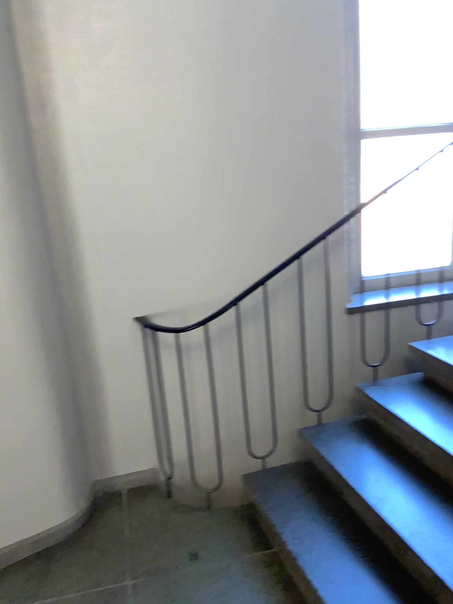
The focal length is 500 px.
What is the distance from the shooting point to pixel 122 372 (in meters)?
2.53

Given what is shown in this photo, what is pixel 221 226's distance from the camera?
248 centimetres

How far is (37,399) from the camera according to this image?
2.19 meters

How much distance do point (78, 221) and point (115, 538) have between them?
144 centimetres

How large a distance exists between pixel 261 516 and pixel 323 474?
0.32 metres

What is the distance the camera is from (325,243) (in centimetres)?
262

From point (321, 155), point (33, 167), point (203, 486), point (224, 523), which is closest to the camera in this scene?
point (33, 167)

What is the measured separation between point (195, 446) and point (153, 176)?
1425 mm

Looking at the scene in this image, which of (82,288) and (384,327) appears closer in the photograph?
(82,288)

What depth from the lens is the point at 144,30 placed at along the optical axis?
7.26 ft

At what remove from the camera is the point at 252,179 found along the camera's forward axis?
2463 mm

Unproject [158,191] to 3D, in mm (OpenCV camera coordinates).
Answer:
(-317, -491, 2369)

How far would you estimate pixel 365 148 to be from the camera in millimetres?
2826

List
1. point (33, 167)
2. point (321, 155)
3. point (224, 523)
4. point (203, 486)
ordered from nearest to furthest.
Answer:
point (33, 167) < point (224, 523) < point (321, 155) < point (203, 486)

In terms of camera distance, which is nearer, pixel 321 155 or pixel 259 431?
pixel 321 155

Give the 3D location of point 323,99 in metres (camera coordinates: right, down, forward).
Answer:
(0.48, -0.96, 2.46)

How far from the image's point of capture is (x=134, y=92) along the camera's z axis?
2.25 m

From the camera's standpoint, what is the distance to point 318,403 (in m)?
2.81

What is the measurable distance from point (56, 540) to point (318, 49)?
8.43 feet

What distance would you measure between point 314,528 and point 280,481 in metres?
0.38

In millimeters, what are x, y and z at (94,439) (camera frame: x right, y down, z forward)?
(-659, 722, 2531)

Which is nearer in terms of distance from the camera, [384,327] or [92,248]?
[92,248]

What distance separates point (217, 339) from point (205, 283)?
0.31 m
